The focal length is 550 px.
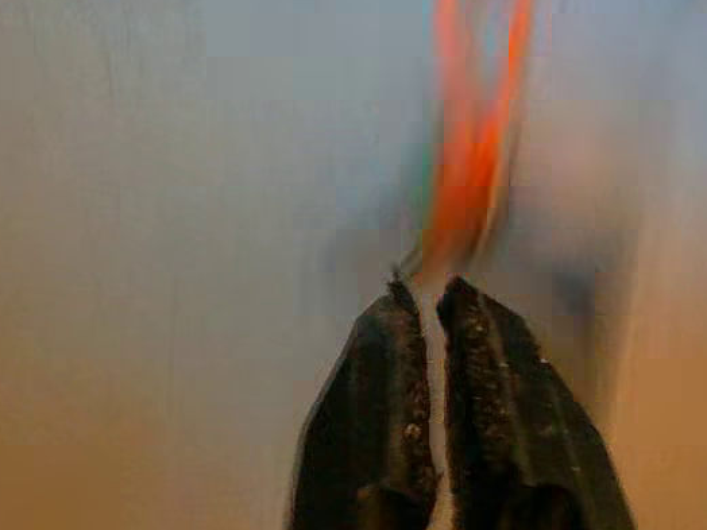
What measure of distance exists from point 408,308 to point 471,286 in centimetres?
1.3

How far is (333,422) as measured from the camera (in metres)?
0.07

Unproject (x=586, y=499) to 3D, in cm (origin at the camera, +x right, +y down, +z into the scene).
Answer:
(2.8, 2.8, 6.5)

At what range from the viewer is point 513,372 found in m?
0.08

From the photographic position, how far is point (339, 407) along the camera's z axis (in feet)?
0.25

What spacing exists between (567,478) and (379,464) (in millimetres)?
23

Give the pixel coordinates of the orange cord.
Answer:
(467, 185)

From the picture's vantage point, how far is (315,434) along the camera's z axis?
7.4 cm

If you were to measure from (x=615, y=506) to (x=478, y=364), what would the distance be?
0.03 m

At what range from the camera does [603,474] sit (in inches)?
2.75

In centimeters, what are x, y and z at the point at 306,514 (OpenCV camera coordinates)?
(-0.5, 2.9, 6.5)

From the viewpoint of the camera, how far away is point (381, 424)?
0.242 feet

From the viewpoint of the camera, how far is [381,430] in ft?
0.24

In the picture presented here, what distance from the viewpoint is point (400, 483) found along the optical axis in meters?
0.07

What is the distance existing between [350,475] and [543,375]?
0.109ft
